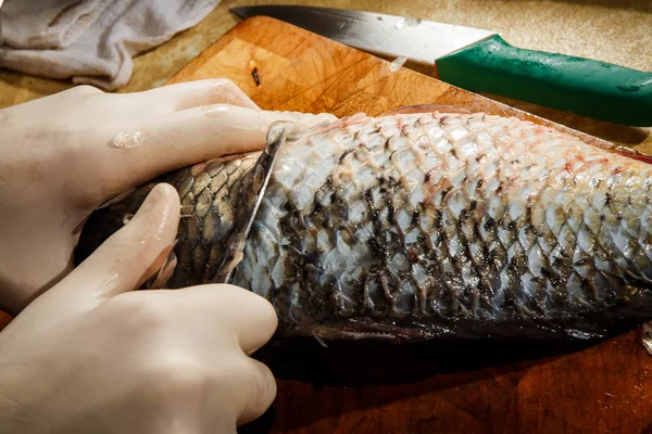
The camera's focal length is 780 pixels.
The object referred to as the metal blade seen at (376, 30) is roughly 16 cm long.
